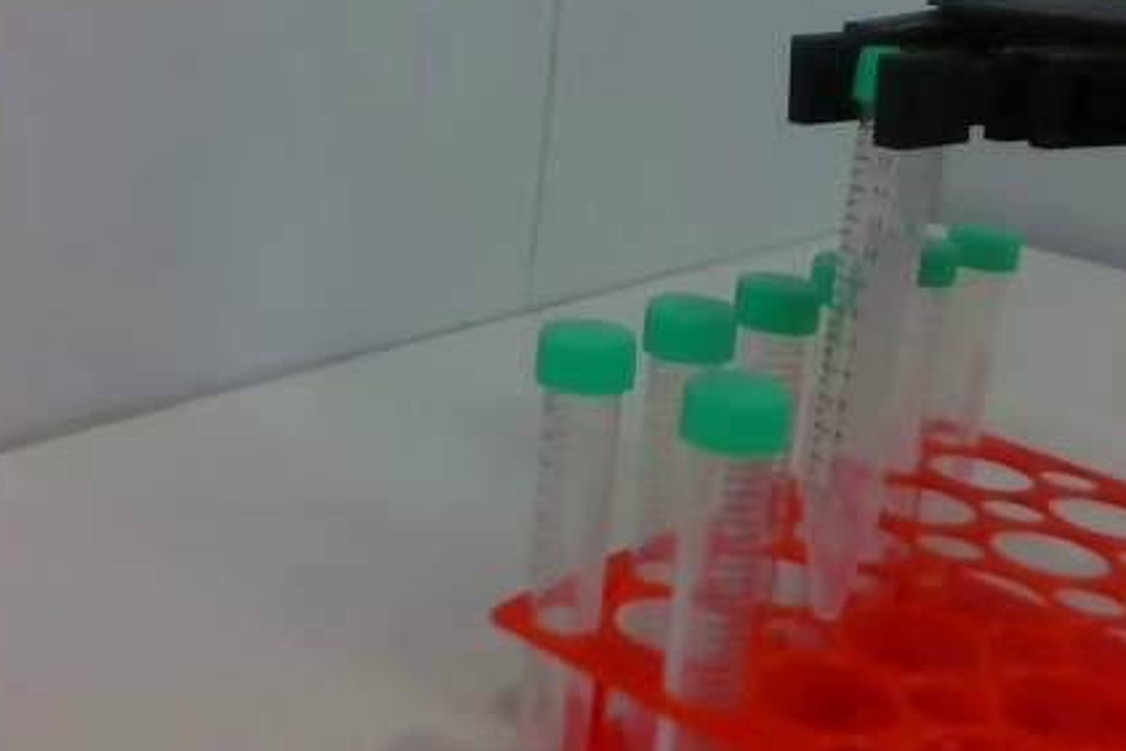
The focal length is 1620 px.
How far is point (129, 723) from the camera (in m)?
0.39
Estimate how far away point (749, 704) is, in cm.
32.8
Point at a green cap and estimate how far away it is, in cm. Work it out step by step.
Position in the image: (733, 408)
Opposite edges: (682, 405), (788, 421)
Span in the image = sqrt((788 - 682)^2 + (421 - 405)^2) = 107 px
Physical span ≈ 2.0 cm
Depth = focal length * physical span / span in the image = 1620 * 2.0 / 107 = 30.3 cm
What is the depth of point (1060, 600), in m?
0.39
